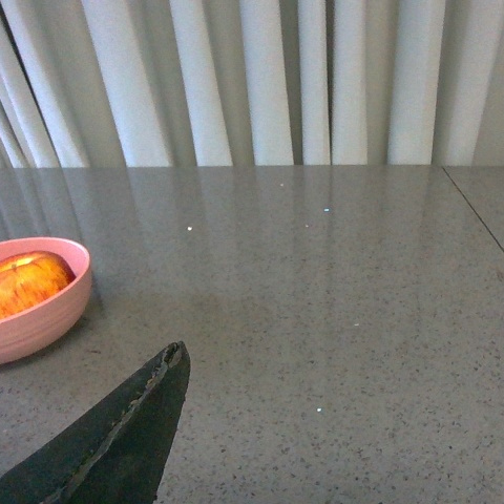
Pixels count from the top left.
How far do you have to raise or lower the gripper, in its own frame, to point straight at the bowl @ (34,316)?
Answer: Down by 11.1 centimetres
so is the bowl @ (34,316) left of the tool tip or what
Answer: Yes
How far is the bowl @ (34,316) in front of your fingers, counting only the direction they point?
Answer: 15.3 centimetres
